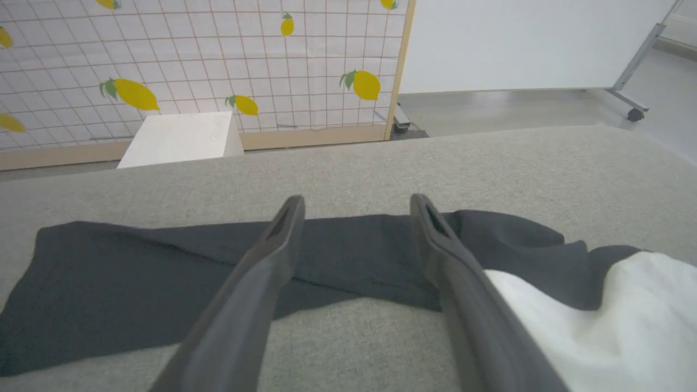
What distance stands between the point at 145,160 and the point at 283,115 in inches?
13.47

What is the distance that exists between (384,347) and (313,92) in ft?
2.170

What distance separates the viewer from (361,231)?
0.670 feet

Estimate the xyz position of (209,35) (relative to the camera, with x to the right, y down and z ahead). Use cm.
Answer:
(-29.6, -32.5, 57.0)

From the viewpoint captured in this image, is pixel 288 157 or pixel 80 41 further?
pixel 80 41

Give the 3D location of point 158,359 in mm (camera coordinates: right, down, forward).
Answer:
(-104, 96, 143)

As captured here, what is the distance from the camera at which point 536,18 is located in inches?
33.54

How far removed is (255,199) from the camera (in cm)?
22.8

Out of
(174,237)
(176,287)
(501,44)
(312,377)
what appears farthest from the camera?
(501,44)

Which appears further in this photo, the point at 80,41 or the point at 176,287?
the point at 80,41

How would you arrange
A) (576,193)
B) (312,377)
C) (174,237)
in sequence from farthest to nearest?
(576,193) > (174,237) > (312,377)

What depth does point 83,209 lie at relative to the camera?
214mm

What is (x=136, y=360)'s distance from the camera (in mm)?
142

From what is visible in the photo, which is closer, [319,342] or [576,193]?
[319,342]

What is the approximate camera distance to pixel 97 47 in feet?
1.769

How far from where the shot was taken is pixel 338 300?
171mm

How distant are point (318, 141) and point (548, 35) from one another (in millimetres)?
879

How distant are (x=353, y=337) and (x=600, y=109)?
5.035 ft

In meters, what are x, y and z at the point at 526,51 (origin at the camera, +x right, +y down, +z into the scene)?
(0.638, -0.479, 0.933)

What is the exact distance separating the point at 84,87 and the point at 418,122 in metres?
0.932

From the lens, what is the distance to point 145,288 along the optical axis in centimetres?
16.8

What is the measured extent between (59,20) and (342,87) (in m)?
0.601

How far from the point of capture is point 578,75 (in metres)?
1.058
